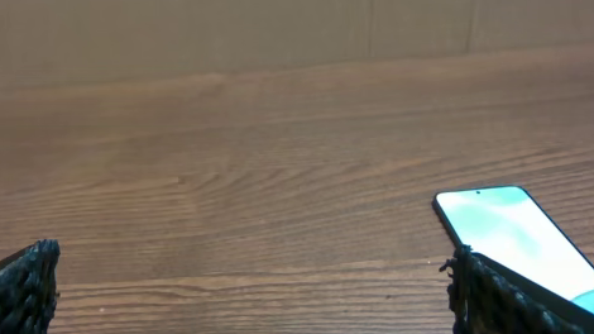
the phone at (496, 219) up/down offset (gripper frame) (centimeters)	12.9 down
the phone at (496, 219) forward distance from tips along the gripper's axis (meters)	0.176
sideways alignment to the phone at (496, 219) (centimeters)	18.0 right
